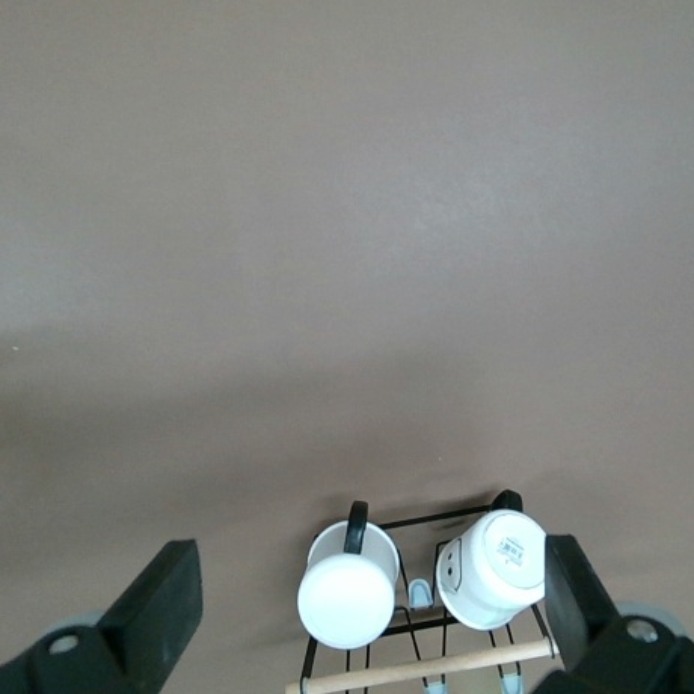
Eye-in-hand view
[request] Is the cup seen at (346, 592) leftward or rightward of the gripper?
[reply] left
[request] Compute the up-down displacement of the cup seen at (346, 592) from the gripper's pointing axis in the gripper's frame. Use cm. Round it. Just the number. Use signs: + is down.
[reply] +21
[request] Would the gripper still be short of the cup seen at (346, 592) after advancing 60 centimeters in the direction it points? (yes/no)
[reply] No
